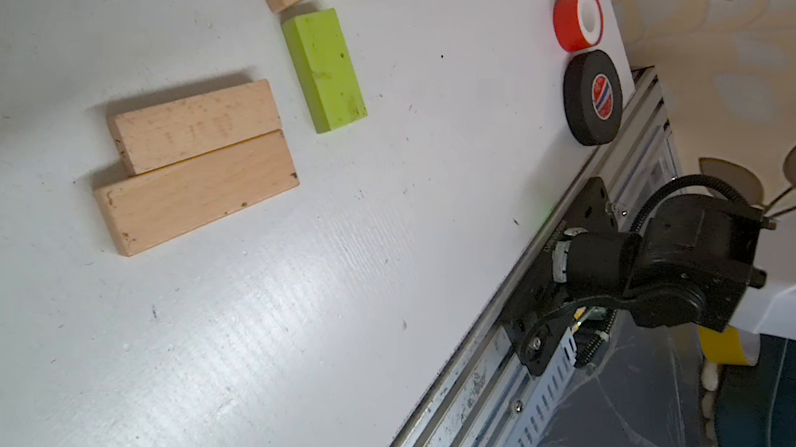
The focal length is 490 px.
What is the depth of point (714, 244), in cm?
34.5
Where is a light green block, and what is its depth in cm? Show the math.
Position in the image: (314, 38)
Edge pixels: (298, 78), (351, 61)
Apparent span = sqrt((351 - 298)**2 + (78 - 61)**2) = 56 px
Physical span ~ 3.2 cm
Distance = focal length * physical span / apparent span = 490 * 3.2 / 56 = 28.0 cm
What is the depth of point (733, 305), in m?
0.334
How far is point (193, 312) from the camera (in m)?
0.233
